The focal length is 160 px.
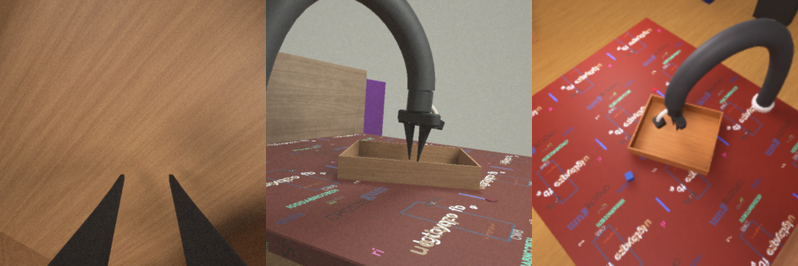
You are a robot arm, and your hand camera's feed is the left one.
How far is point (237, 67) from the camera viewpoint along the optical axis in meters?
0.097

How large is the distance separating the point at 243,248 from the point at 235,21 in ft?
0.550

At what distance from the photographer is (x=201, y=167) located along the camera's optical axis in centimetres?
12.3

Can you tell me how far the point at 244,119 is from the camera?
107 mm

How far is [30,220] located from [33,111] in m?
0.109

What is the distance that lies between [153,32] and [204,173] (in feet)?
0.345

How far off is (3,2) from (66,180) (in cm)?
12.4

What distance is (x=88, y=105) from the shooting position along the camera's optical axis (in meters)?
0.115

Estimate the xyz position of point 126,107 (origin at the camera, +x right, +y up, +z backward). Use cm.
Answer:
(-0.4, 1.8, -11.2)

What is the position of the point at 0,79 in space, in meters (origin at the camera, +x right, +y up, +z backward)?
(-0.088, 0.036, -0.114)

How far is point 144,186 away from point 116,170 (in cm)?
2.7

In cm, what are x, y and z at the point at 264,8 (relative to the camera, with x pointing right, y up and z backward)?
(7.3, 6.9, -8.5)

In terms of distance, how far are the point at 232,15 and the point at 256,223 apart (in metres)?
0.159

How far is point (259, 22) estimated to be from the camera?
8.8 cm

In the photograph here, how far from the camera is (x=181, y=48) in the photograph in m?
0.096

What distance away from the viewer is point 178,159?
0.123 metres

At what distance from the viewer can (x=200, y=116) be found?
110mm

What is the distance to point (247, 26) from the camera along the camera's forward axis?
8.9 cm
